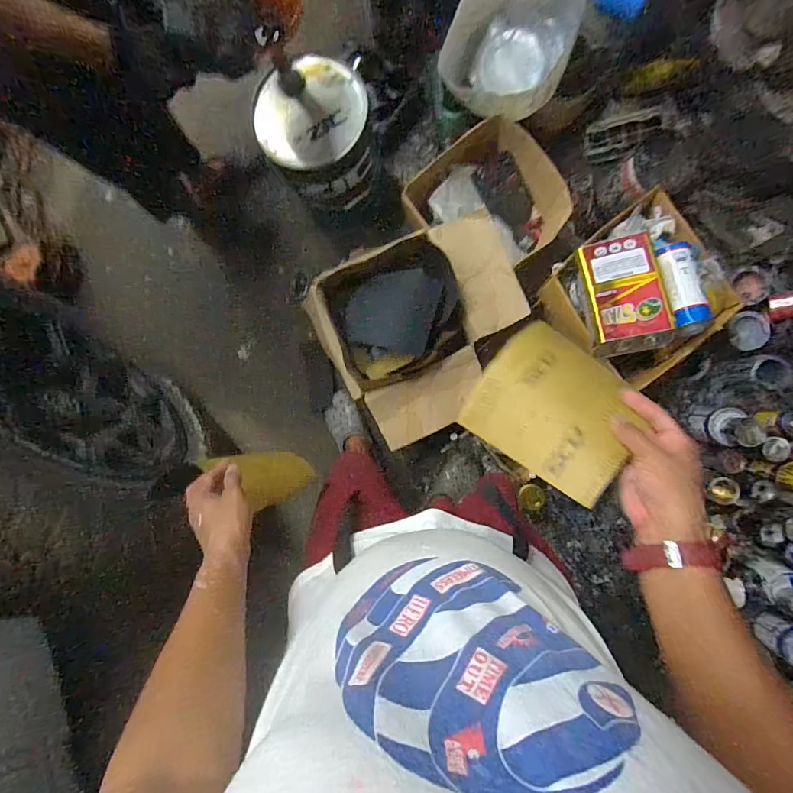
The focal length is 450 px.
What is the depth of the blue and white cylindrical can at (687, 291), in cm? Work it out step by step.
Edges: (662, 238), (690, 333)
Real size ~ 22.7 cm
Size in the image = sqrt((690 - 662)**2 + (333 - 238)**2) = 99 px
Depth = focal length * real size / size in the image = 450 * 22.7 / 99 = 103.2 cm
